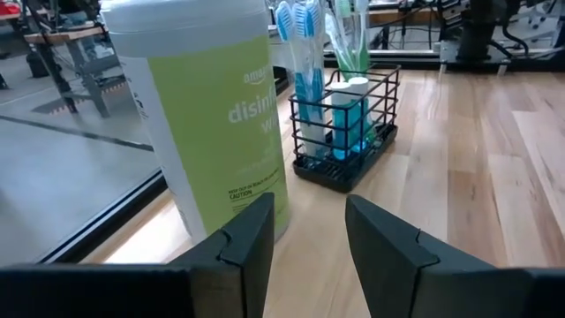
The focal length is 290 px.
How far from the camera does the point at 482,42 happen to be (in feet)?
1.856

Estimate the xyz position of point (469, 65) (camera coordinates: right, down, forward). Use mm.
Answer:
(358, -185, 547)

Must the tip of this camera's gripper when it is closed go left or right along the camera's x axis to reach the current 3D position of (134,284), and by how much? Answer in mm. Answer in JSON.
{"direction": "left", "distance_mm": 28}

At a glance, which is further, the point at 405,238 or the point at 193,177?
the point at 193,177

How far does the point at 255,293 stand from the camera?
0.073m

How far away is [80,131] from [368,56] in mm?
2801

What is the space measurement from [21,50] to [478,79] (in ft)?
15.883

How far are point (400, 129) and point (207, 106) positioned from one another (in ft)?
0.948

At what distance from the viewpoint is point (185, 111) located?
0.182 meters

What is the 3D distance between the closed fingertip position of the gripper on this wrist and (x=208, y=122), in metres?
0.111

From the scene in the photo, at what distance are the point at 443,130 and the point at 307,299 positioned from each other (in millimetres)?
290

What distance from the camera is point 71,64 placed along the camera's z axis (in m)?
2.793

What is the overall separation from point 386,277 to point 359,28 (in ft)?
1.134

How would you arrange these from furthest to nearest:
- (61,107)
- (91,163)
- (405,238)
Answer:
(61,107) > (91,163) > (405,238)

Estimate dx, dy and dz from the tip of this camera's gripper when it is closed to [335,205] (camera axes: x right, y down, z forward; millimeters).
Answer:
(40, 24, 173)

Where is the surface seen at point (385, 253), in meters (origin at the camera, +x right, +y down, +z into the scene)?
(0.026, 0.023, 0.073)

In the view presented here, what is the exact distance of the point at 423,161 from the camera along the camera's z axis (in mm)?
324

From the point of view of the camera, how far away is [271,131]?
227 millimetres

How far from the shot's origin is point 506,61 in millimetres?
520

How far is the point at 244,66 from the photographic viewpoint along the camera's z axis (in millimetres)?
184

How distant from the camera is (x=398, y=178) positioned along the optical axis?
30.5 centimetres

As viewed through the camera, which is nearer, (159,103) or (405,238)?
(405,238)

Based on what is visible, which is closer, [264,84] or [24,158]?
[264,84]

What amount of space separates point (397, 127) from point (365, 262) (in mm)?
326

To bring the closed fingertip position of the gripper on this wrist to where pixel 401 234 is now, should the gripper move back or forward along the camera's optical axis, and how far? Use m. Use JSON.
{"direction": "back", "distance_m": 0.038}

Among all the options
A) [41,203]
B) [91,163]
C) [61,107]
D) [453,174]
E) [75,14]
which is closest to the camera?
[453,174]

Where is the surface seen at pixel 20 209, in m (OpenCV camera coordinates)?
(-1.515, 0.276, 1.625)
